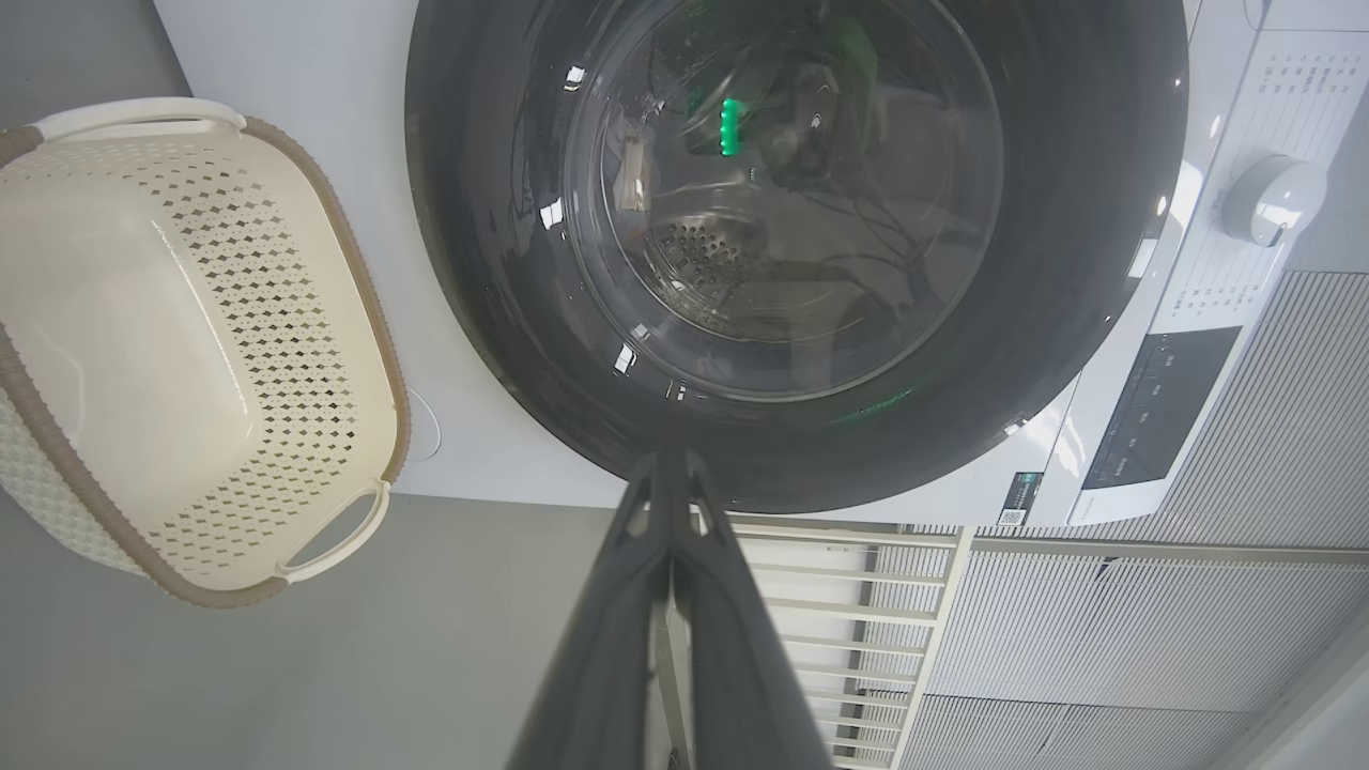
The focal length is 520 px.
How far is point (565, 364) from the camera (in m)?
0.39
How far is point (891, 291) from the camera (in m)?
0.35
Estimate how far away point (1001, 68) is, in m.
0.28
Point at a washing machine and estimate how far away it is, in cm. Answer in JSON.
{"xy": [858, 244], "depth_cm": 34.8}
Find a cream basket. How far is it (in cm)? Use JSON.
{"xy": [206, 410], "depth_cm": 41.1}
